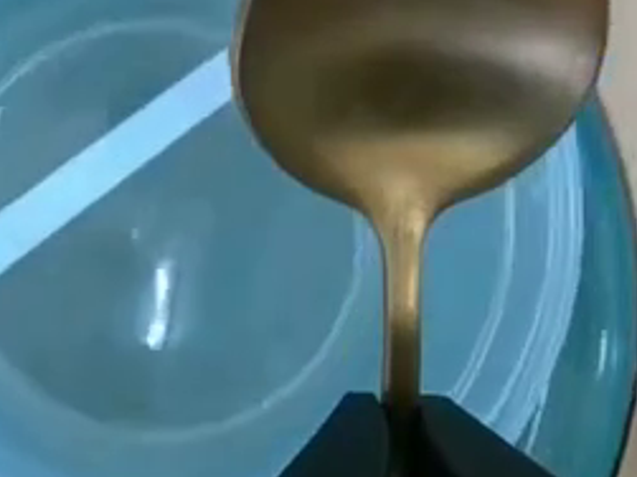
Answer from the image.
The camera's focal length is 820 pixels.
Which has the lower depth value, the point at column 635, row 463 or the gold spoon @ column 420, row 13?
The gold spoon @ column 420, row 13
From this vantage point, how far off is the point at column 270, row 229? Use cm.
23.4 centimetres
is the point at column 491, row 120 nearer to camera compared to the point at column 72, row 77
Yep
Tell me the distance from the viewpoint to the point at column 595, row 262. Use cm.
25.6 centimetres
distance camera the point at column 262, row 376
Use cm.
22.9 centimetres
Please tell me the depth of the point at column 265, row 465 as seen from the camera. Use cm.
22.5 centimetres
